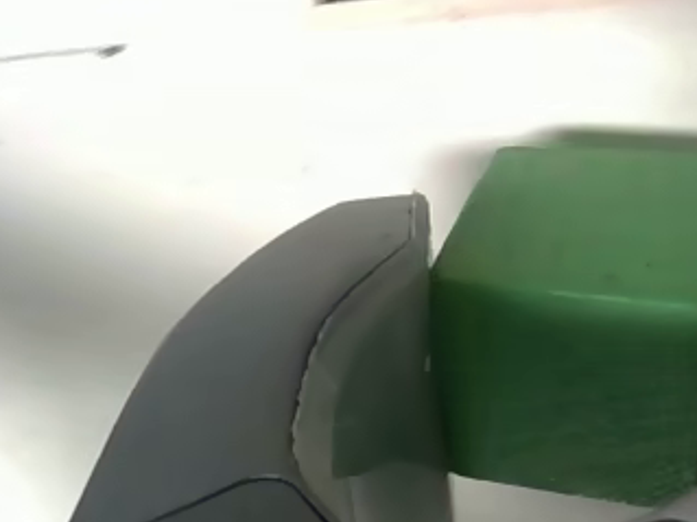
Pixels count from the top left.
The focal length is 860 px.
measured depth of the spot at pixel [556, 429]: 12.1 centimetres
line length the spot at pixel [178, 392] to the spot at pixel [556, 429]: 5.8 centimetres
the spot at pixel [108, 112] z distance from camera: 20.2 centimetres
